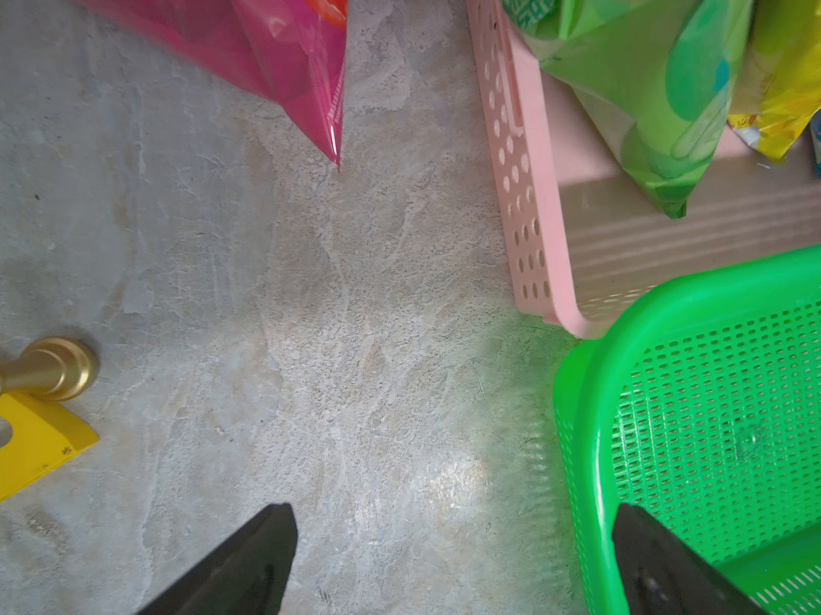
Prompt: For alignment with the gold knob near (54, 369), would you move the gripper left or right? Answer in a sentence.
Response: With respect to the fingers, the gold knob near (54, 369) is located on the left.

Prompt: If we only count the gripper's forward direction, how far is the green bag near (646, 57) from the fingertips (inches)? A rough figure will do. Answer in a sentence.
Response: The along-axis distance from the fingertips to the green bag near (646, 57) works out to 3in.

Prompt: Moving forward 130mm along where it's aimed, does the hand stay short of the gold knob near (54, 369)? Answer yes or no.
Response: no

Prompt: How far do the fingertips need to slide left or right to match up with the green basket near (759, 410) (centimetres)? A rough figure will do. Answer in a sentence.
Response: Measured sideways from the fingers, the position of the green basket near (759, 410) is 23cm to the right.

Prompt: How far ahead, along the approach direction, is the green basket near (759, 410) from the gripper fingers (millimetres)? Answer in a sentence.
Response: The axial distance from the jaws to the green basket near (759, 410) is 140mm.

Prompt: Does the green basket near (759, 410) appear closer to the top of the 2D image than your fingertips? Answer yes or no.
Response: Yes.

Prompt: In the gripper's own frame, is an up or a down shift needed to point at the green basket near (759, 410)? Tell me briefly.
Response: Move the gripper down.

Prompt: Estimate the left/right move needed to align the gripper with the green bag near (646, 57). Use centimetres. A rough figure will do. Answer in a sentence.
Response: Laterally, the green bag near (646, 57) lies away from the gripper tips by 6cm to the right.

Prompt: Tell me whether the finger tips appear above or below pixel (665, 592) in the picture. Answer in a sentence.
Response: The finger tips appear above pixel (665, 592) in the picture.

